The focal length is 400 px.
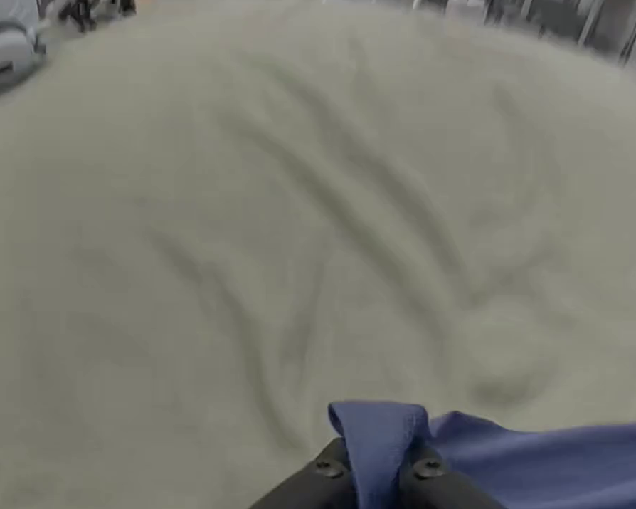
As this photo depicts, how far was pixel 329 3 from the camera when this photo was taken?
2.508 feet

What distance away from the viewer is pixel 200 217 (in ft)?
0.930

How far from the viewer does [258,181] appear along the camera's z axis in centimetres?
31.3

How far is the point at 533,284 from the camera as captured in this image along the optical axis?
25.7 cm

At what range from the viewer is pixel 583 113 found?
1.595 ft

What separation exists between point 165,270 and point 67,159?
0.630 feet

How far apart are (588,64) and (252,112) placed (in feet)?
2.648

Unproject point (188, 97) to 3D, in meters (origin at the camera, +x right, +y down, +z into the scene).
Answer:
(-0.147, -0.172, 0.414)

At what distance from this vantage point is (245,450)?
17.9 centimetres

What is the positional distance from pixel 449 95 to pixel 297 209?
29.2 centimetres

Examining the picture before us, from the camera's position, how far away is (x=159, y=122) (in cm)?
37.5

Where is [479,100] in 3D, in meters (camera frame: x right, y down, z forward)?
(0.200, -0.198, 0.460)

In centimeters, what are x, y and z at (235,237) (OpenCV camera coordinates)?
(-5.6, -1.2, 27.2)

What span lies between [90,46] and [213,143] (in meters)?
0.458

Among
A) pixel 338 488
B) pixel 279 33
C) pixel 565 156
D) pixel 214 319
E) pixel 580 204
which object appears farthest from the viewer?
pixel 279 33

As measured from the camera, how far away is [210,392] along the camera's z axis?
198mm

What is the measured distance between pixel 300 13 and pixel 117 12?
0.425 m

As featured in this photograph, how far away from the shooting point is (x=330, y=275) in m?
0.253

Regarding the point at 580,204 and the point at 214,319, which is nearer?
the point at 214,319

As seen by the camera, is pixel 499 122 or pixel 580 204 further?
pixel 499 122

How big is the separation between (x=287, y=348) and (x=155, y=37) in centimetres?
60.7

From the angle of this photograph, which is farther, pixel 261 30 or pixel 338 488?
pixel 261 30

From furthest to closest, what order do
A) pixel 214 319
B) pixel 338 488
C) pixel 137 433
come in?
pixel 214 319 → pixel 137 433 → pixel 338 488
